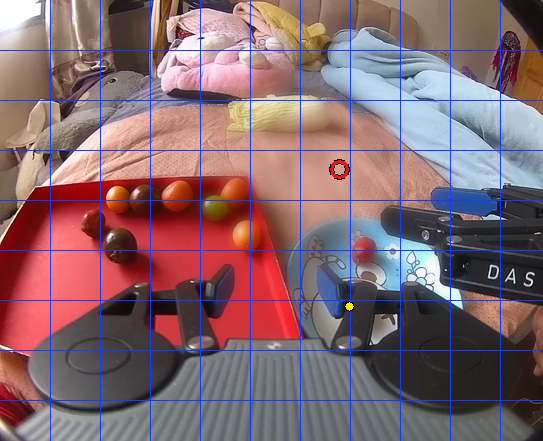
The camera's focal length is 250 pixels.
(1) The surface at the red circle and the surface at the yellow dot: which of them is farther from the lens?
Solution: surface at the red circle
